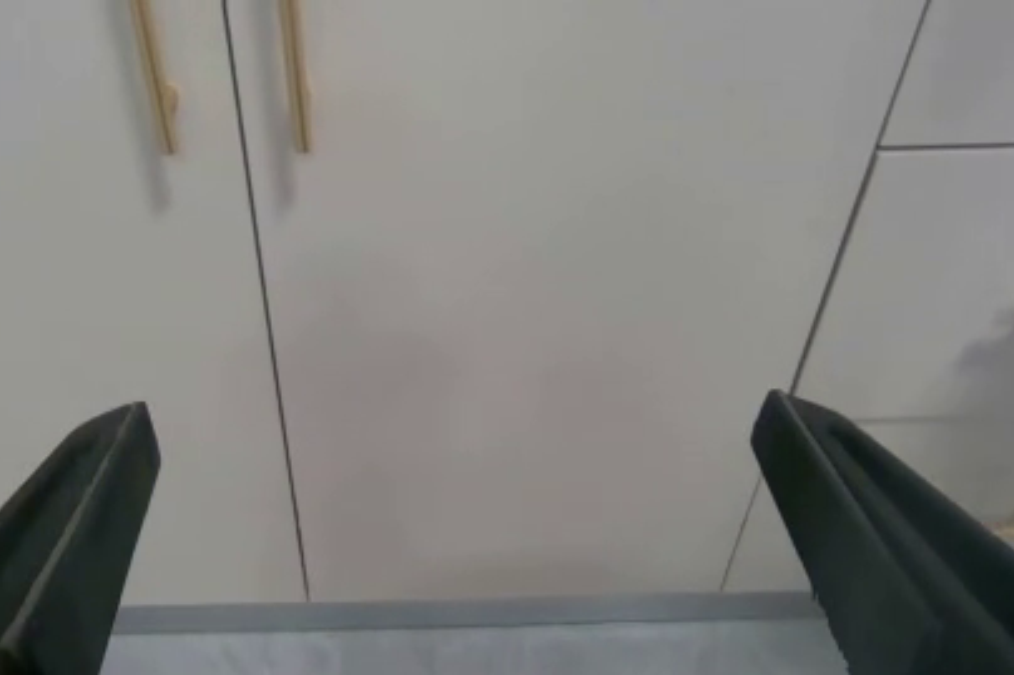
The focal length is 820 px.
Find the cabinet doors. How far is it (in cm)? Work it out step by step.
Location: (553, 299)
Edge pixels: (272, 299), (814, 299)
Size in the image = 814 - 272 = 542 px
Physical size: about 38.3 cm
Distance = focal length * physical size / size in the image = 820 * 38.3 / 542 = 57.9 cm
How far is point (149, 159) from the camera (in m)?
0.50
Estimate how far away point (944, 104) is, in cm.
49.0
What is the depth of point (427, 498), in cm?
68.9
